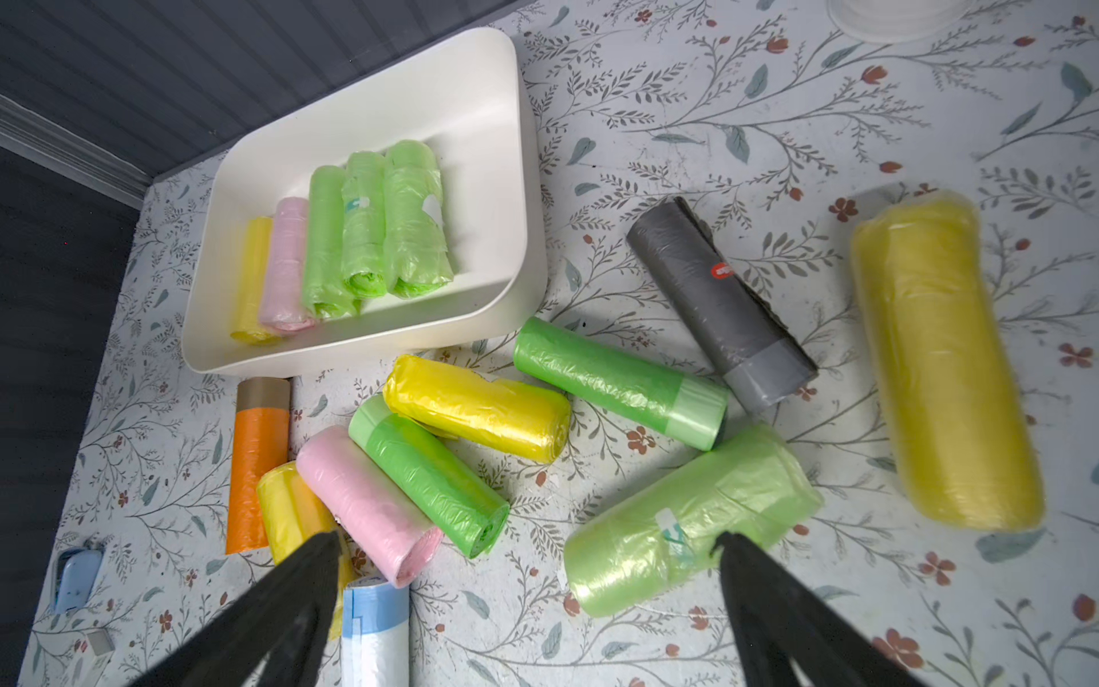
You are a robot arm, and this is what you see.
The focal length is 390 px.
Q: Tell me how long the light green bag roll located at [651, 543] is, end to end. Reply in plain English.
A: Tip to tip, the light green bag roll located at [651, 543] measures about 14.5 cm.
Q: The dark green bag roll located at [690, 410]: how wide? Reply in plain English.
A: The dark green bag roll located at [690, 410] measures 3.9 cm across.
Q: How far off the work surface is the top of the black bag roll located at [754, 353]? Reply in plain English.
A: The top of the black bag roll located at [754, 353] is 4.2 cm above the work surface.
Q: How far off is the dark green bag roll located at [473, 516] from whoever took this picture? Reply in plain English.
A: The depth of the dark green bag roll located at [473, 516] is 26.7 cm.
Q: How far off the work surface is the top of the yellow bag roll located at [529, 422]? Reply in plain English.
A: Measured up from the work surface, the highest point of the yellow bag roll located at [529, 422] is at 5.0 cm.
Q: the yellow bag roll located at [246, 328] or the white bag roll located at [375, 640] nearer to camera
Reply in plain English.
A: From the camera's viewpoint, the closer of the yellow bag roll located at [246, 328] and the white bag roll located at [375, 640] is the white bag roll.
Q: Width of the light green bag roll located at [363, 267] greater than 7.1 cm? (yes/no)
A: no
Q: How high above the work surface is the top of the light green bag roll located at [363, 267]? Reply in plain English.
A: The top of the light green bag roll located at [363, 267] is 5.4 cm above the work surface.
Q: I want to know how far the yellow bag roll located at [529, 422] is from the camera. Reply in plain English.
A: Judging by eye, the yellow bag roll located at [529, 422] is 26.8 cm from the camera.
